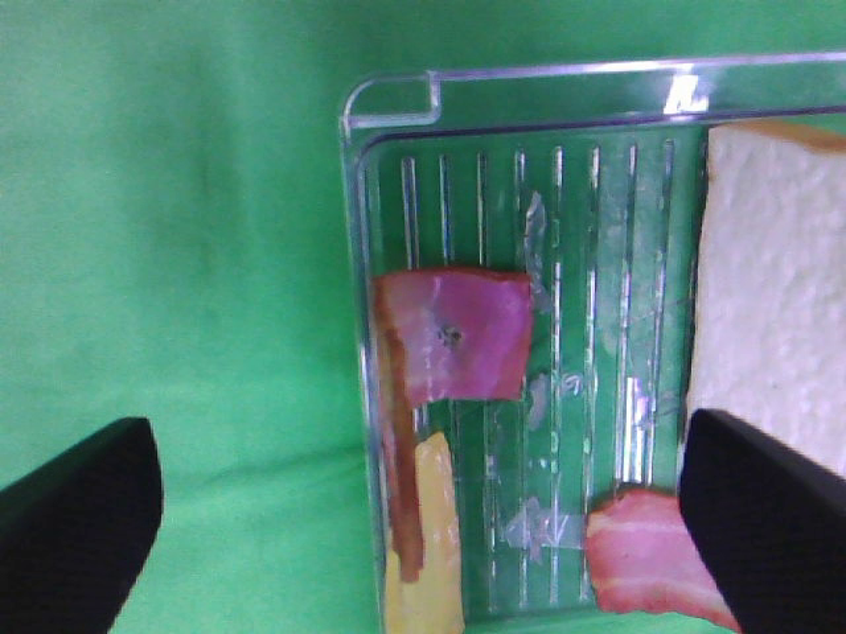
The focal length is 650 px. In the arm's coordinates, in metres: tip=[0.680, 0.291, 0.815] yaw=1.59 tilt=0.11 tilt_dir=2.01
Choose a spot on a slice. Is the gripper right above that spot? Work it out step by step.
Slice: at (771, 293)
Going straight down, the gripper lands at: (391, 318)
Gap right in the image ≈ 0.097 m
Gap up in the image ≈ 0.015 m
Image right, in the arm's axes = (cos(yaw), sin(yaw)) = (cos(1.59), sin(1.59)) = (-0.019, 1.000)
Image up, in the arm's axes = (-sin(yaw), cos(yaw)) = (-1.000, -0.019)
Move = gap right · image right + gap up · image up = 0.097 · (-0.019, 1.000) + 0.015 · (-1.000, -0.019) = (-0.017, 0.097) m
Target = tip + move = (0.680, 0.291) + (-0.017, 0.097) = (0.663, 0.388) m
Length of the move = √((-0.017)² + 0.097²) = 0.098 m
Lined up (within 0.02 m)? 0.098 ≥ 0.02, so no
